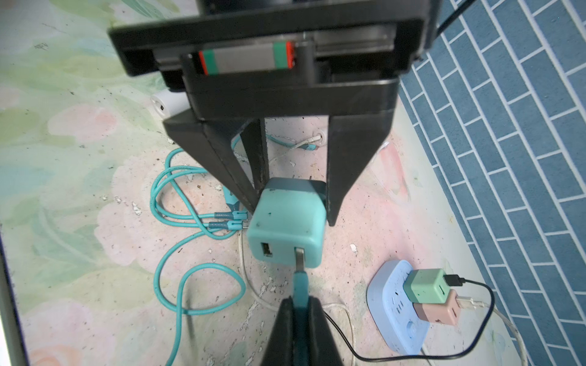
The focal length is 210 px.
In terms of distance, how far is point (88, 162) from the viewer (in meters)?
0.171

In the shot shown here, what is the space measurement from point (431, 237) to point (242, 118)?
0.504 m

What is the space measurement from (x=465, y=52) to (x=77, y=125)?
27.92 inches

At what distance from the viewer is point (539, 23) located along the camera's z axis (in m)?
0.397

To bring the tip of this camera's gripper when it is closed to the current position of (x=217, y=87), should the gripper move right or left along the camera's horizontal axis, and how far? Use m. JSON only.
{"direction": "left", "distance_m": 0.027}

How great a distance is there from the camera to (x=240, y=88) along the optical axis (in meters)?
0.068

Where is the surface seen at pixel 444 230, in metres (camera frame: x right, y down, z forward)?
(0.355, 0.091, 0.492)

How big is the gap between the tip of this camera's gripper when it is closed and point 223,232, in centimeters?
13.9

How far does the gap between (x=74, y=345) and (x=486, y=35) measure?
30.37 inches

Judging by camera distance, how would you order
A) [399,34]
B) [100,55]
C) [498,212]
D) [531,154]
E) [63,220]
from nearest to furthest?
[399,34] → [63,220] → [100,55] → [531,154] → [498,212]

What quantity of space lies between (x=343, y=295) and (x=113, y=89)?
0.333 meters

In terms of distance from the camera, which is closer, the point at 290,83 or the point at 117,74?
the point at 290,83

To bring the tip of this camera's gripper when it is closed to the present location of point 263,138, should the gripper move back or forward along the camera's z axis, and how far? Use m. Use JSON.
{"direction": "forward", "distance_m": 0.037}

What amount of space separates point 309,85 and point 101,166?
0.204 metres

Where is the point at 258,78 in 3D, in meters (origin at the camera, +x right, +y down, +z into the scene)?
(-0.012, -0.033, 0.065)

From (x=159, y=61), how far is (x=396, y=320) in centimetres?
33.4

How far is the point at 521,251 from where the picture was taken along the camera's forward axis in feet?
1.585

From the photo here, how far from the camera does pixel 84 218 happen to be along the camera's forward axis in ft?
0.524

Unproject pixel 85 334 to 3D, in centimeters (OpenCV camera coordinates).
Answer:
(-14.6, 9.3, 14.2)

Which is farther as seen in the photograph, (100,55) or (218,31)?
(100,55)

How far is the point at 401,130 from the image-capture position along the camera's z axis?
536mm

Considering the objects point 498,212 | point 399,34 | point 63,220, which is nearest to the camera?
point 399,34

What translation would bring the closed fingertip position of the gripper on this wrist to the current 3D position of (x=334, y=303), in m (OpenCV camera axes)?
(0.048, 0.083, 0.166)

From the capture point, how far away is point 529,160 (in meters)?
0.445

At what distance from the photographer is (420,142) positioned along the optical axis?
574 mm

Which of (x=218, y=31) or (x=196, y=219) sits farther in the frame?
(x=196, y=219)

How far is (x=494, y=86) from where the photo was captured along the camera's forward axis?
0.461 m
